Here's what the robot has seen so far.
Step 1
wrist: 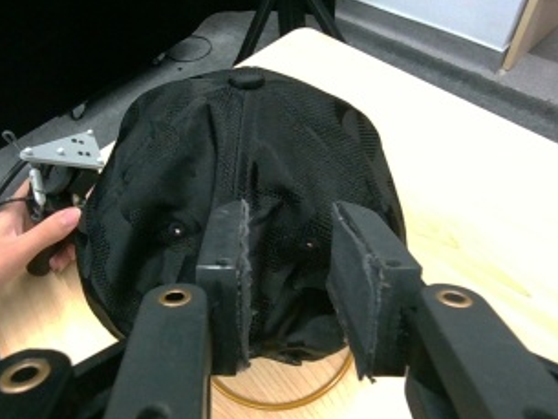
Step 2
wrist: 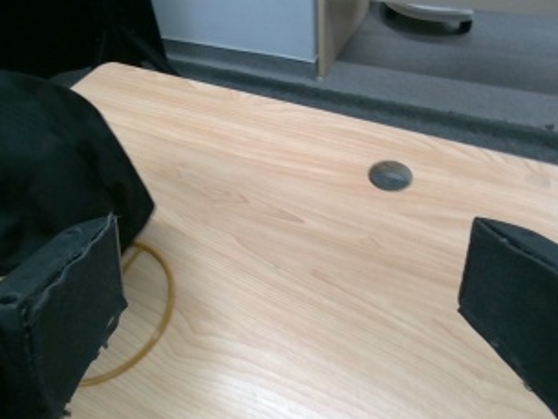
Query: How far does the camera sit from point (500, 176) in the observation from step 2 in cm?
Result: approx. 45.9 centimeters
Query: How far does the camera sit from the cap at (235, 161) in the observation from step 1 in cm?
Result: approx. 15.8 centimeters
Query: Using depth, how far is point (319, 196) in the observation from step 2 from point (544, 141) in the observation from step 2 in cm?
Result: approx. 116.5 centimeters
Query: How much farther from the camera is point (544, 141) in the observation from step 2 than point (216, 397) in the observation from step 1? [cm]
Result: 95.8 centimeters
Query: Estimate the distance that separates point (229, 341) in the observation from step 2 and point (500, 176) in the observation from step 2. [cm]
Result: approx. 34.6 centimeters
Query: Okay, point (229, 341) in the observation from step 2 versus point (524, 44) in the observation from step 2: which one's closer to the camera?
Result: point (229, 341) in the observation from step 2
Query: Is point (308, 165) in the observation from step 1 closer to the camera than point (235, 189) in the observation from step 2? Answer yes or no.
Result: yes
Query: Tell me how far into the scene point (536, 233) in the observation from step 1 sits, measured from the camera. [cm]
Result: approx. 40.2 centimeters
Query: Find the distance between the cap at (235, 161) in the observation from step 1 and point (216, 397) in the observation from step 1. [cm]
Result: approx. 25.8 centimeters
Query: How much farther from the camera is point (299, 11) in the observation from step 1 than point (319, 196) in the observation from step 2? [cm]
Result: 105.4 centimeters
